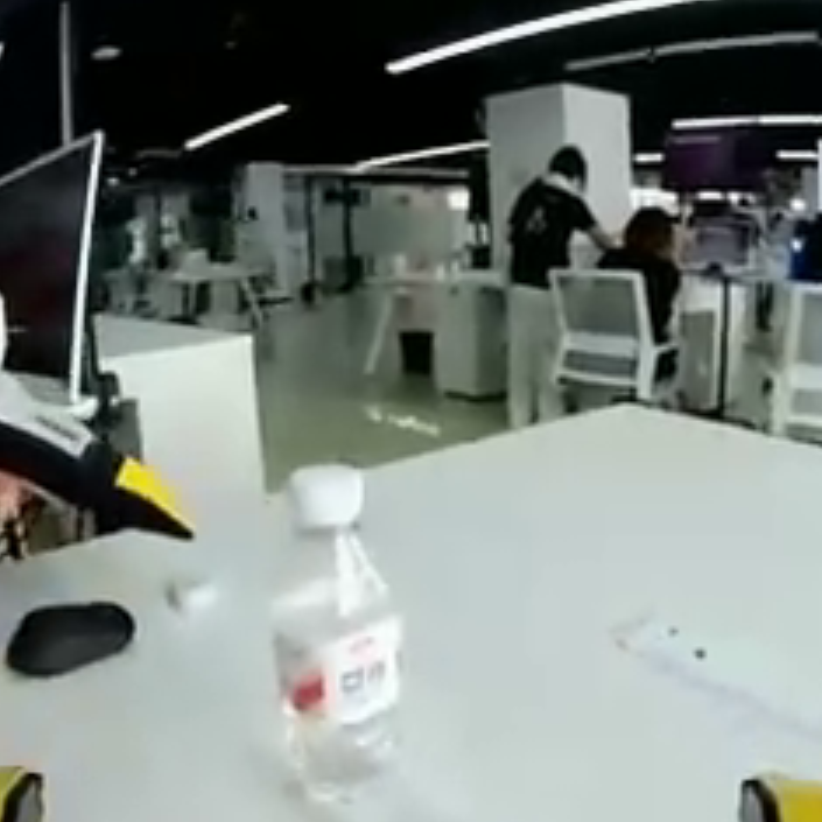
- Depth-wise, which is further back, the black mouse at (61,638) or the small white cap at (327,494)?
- the black mouse
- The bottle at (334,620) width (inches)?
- 2.2 inches
